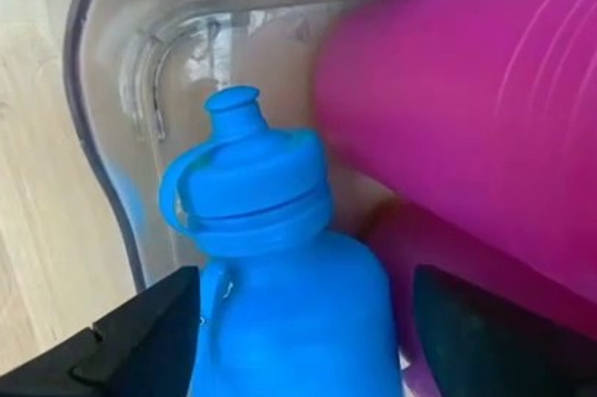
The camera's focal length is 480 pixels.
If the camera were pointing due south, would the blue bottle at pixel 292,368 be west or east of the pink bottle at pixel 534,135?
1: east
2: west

1

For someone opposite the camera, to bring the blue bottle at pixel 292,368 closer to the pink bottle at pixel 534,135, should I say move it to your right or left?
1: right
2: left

2

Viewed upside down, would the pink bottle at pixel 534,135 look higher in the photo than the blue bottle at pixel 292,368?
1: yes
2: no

2

